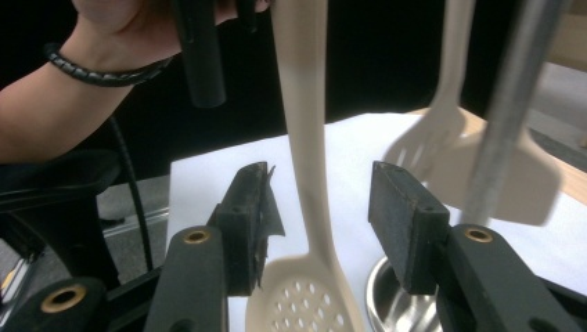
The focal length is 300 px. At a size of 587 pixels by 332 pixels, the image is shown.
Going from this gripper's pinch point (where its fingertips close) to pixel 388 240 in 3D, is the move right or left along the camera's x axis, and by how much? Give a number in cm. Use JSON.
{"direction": "right", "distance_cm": 1.9}

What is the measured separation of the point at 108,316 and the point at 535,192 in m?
0.269

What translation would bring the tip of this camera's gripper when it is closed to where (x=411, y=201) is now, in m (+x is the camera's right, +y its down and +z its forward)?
(0.021, 0.002, -0.036)

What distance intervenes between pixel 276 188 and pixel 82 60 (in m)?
0.275

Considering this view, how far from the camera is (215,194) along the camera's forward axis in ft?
1.470

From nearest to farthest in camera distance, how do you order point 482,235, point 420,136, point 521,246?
point 482,235, point 420,136, point 521,246

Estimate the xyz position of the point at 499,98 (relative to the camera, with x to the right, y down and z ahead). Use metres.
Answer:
(0.113, -0.037, 0.163)

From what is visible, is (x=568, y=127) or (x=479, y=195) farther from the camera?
(x=568, y=127)

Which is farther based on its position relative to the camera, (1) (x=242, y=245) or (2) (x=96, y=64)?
(2) (x=96, y=64)

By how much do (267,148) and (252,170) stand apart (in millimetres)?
435

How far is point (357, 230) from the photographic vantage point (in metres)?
0.367

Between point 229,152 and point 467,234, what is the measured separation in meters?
0.494

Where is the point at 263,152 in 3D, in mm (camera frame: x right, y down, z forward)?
(-51, -22, 523)

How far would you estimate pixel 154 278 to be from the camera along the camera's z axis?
6.3 centimetres

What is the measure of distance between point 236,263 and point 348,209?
33.6 centimetres

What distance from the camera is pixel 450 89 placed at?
0.192 m

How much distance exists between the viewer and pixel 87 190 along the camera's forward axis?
0.511 metres

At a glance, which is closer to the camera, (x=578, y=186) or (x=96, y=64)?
(x=96, y=64)

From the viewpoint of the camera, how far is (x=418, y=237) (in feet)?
0.239

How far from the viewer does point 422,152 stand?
234 mm

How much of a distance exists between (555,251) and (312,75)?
1.220 ft

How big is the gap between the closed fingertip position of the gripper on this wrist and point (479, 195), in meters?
0.140

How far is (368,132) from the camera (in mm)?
541

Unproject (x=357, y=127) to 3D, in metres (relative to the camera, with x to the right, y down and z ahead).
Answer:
(0.120, -0.070, 0.557)

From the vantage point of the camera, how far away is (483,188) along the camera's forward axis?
7.50 inches

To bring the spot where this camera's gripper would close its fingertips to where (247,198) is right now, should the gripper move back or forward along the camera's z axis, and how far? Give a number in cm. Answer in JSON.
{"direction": "back", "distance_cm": 3.2}

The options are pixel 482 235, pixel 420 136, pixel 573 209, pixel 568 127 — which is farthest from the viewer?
pixel 568 127
